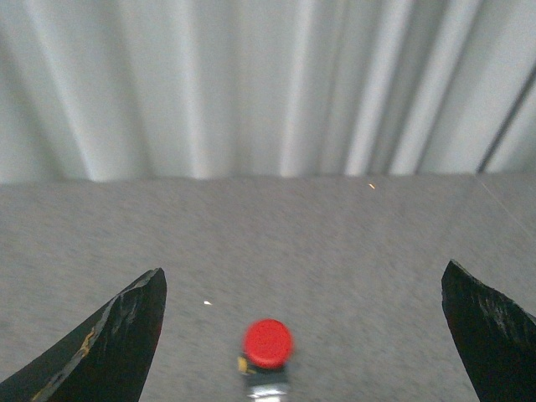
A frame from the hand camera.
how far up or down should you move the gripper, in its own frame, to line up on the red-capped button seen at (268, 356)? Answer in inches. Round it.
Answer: Down: 6in.
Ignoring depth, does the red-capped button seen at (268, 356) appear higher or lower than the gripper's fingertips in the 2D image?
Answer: Lower.
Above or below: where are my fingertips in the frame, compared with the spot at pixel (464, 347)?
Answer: Above.
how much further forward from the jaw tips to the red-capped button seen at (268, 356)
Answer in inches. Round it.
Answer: 3in.
